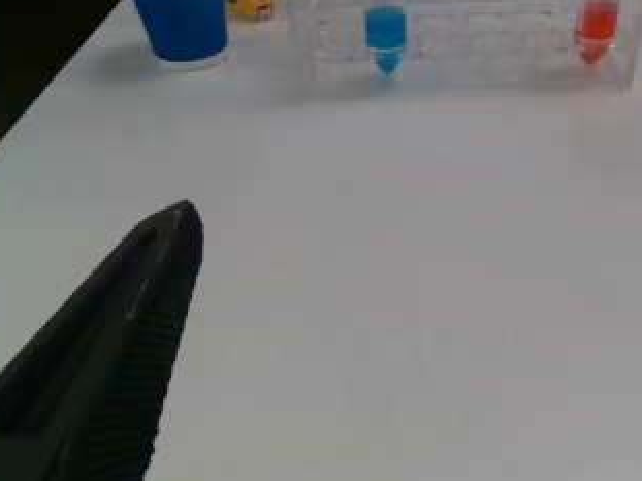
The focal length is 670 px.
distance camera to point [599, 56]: 44.8 cm.
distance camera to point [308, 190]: 39.0 cm.
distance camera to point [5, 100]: 226.4 cm.
